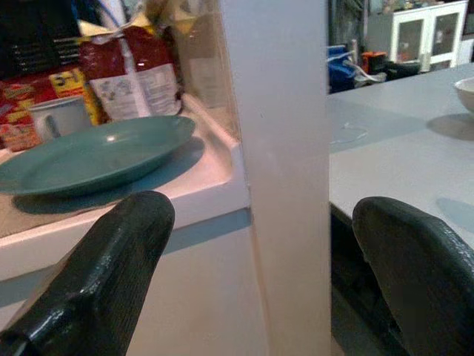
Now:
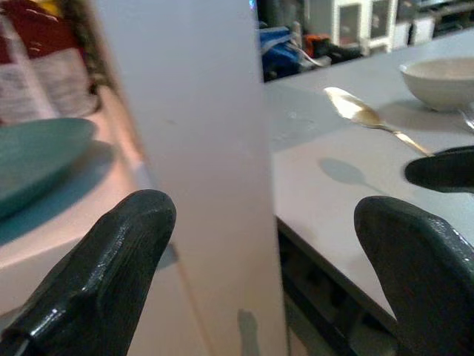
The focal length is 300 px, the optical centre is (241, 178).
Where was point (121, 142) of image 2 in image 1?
[217, 132]
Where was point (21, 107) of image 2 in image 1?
[126, 108]
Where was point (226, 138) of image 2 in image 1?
[297, 131]
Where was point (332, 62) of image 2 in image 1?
[388, 78]
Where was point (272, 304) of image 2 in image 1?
[321, 278]
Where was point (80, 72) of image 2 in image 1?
[171, 82]
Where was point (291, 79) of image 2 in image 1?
[346, 94]
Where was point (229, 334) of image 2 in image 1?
[283, 298]
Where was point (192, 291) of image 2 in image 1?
[259, 253]
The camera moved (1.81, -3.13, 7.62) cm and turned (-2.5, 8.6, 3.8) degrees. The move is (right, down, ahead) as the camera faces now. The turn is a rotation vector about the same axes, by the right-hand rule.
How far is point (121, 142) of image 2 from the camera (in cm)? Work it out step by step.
Match in image 1: (217, 132)
Lens distortion: small
Without the rotation = (217, 132) rotated by (2.5, -8.6, -3.8) degrees = (167, 120)
Disparity in x = 167 - 121 = 46 px
Pixels from centre = 167 - 241 = -74 px
Depth = (focal length · move right - pixels from centre · move ahead) / disparity = (300 · 1.81 - (-74) · 7.62) / 46 = (543 - (-563.88)) / 46 = 1106.88 / 46 = 24.1 cm
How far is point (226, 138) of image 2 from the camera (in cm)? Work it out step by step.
Match in image 1: (297, 131)
Lens distortion: small
Without the rotation = (297, 131) rotated by (2.5, -8.6, -3.8) degrees = (248, 116)
Disparity in x = 248 - 226 = 22 px
Pixels from centre = 248 - 241 = 7 px
Depth = (focal length · move right - pixels from centre · move ahead) / disparity = (300 · 1.81 - 7 · 7.62) / 22 = (543 - 53.34) / 22 = 489.66 / 22 = 22.3 cm
